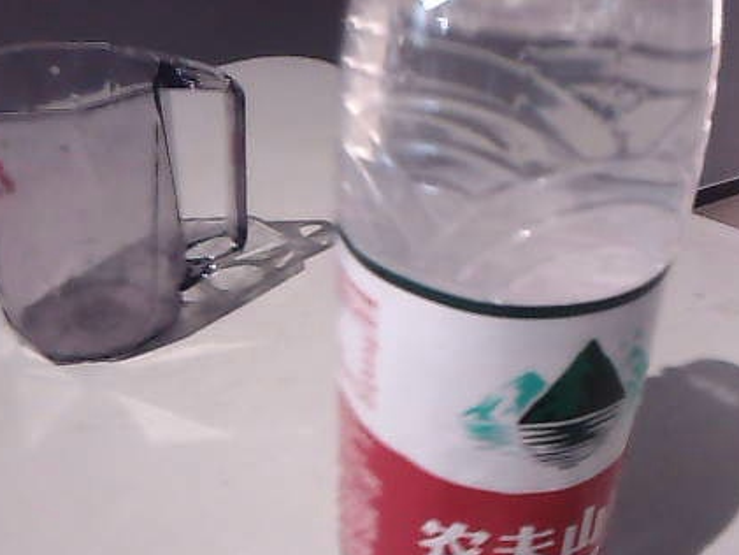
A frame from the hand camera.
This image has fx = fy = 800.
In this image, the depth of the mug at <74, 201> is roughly 285 millimetres.
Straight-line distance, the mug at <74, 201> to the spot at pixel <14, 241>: 25 millimetres.
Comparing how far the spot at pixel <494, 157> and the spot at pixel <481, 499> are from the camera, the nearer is the spot at pixel <494, 157>.
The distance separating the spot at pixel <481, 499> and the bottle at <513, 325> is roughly 38 millimetres.
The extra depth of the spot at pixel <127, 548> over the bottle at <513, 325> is 121 millimetres.
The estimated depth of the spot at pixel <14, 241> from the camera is 288 millimetres.
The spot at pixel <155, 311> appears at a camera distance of 331 millimetres.
